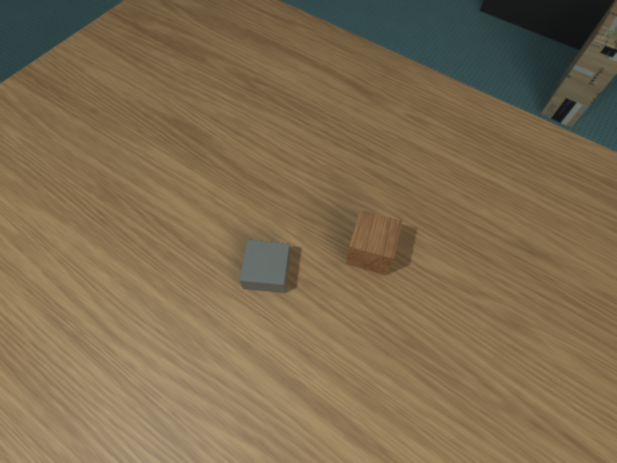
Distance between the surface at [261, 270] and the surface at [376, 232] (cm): 10.5 cm
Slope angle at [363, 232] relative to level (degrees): 0 degrees
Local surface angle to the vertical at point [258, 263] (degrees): 90 degrees
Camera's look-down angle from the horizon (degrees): 62 degrees
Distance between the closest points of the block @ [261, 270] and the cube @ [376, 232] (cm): 5.2 cm
